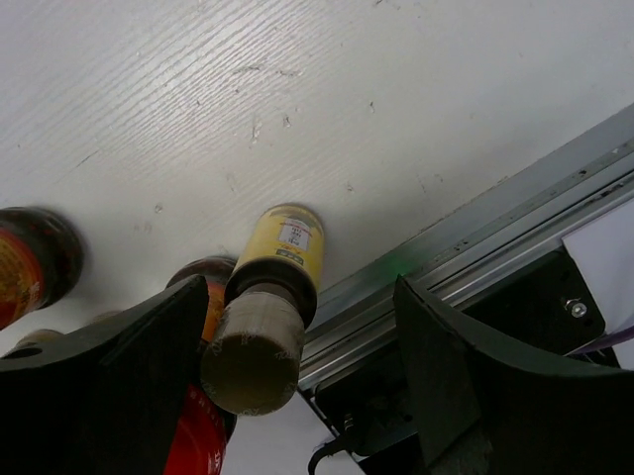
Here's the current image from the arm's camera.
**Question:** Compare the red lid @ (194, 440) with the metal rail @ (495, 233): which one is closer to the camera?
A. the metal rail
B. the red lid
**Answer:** B

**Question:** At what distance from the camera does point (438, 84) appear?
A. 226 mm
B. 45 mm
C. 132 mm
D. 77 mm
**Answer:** A

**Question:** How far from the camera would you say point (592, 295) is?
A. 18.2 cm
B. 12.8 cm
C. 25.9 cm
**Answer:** C

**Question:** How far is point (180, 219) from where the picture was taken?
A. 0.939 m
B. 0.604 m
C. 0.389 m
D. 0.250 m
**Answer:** D

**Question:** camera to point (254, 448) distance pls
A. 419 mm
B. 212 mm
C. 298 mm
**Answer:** C

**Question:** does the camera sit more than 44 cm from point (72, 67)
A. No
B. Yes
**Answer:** A

